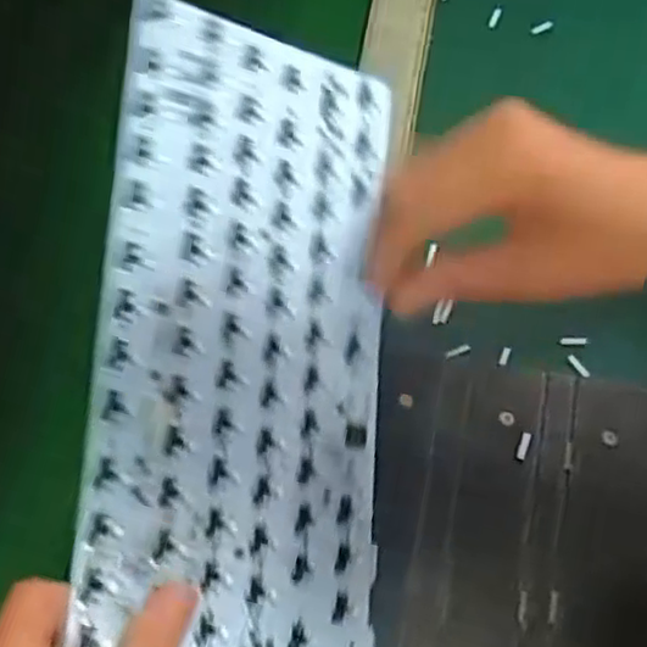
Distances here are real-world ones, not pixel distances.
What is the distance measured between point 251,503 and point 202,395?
1.78 inches

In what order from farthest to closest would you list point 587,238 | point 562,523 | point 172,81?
point 562,523 > point 172,81 > point 587,238

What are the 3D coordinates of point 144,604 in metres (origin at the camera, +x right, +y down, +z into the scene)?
(-0.061, 0.096, 0.267)

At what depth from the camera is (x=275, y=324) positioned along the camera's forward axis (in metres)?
0.33

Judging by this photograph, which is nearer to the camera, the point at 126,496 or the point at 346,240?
the point at 126,496

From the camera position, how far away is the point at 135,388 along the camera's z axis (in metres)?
0.29

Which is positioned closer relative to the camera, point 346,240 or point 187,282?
point 187,282

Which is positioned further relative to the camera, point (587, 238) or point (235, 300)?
point (235, 300)

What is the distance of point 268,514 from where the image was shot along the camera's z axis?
1.000 ft

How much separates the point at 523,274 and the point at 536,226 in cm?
1.7

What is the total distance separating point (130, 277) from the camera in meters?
0.30

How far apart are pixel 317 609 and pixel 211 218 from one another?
0.16 m

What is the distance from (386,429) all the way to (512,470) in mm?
68

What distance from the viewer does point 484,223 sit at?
25.9 cm

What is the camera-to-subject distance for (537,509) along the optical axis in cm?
40.9

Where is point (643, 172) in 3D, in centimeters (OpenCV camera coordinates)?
(10.3, -4.8, 27.0)

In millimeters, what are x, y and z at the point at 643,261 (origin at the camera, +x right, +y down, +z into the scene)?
(103, -20, 267)

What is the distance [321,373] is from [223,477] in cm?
6.2

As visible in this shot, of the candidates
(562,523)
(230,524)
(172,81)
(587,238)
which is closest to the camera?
(587,238)

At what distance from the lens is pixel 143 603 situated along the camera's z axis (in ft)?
0.88

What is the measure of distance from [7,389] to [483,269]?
0.70m

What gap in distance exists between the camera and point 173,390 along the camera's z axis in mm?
297

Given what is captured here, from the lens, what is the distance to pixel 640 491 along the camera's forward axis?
41.1 cm
